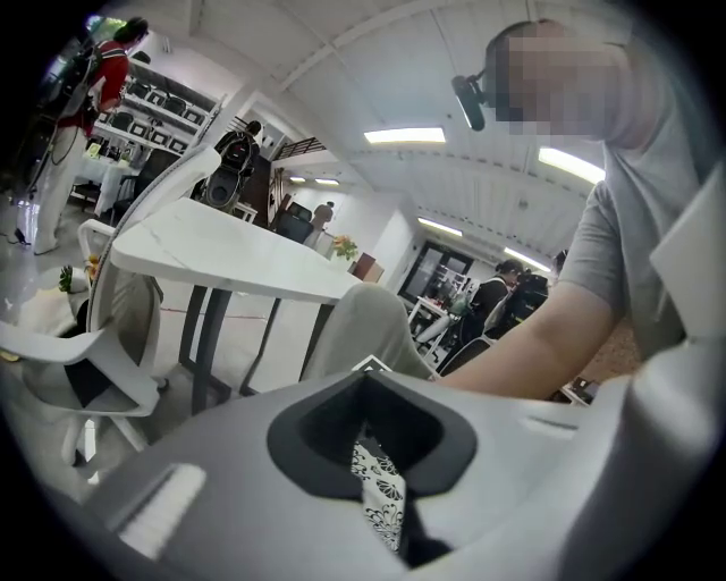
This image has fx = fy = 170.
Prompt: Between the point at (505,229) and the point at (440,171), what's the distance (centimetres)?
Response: Around 188.6 centimetres, point to point.

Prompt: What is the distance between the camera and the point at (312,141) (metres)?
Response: Its depth is about 4.586 metres.

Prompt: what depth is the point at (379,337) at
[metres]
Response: The camera is 0.420 metres from the point at (379,337).

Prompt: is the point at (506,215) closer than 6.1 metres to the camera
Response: yes

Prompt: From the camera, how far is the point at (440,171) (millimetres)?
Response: Somewhere near 2560 millimetres.

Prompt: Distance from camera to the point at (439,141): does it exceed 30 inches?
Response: yes

